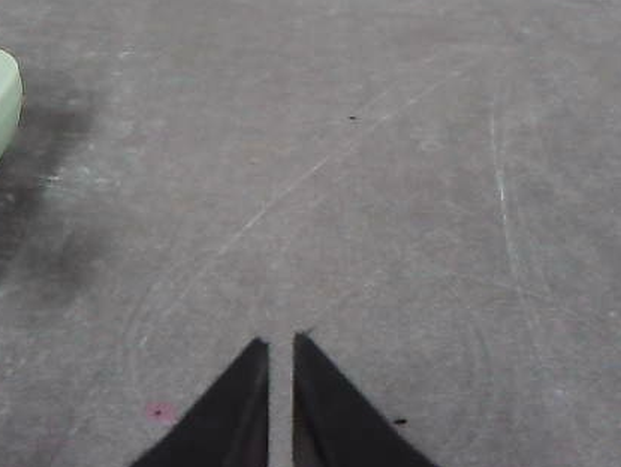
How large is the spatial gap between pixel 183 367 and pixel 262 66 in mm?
300

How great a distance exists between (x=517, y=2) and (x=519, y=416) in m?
0.528

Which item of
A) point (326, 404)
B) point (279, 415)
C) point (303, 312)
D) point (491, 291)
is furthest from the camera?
point (491, 291)

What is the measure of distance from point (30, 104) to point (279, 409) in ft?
0.955

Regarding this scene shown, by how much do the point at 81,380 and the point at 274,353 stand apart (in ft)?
0.249

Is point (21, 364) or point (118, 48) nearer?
point (21, 364)

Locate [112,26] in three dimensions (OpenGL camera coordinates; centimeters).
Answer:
(-16.6, 17.5, -55.5)

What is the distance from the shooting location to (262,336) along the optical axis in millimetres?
286

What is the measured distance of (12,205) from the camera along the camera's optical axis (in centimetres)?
34.4

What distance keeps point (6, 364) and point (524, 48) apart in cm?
47.8

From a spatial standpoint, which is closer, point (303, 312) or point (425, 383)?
point (425, 383)

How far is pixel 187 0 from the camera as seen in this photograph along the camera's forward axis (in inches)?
24.43

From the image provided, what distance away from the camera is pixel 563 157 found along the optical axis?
1.400ft

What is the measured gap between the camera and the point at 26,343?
27.2 centimetres

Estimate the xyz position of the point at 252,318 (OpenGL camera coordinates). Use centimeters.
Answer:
(-2.5, -3.7, -29.4)

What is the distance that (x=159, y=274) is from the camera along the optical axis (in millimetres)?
311

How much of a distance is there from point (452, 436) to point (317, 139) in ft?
0.722

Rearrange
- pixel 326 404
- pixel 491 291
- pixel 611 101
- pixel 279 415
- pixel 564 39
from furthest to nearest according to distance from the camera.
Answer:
pixel 564 39 → pixel 611 101 → pixel 491 291 → pixel 279 415 → pixel 326 404

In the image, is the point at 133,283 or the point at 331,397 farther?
the point at 133,283

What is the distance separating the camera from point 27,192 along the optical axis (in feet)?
1.164

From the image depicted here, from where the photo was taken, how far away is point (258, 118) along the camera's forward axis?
44.0 centimetres

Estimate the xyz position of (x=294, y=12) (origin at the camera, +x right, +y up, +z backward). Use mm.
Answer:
(-15, 203, -612)

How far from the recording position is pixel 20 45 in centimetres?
51.0
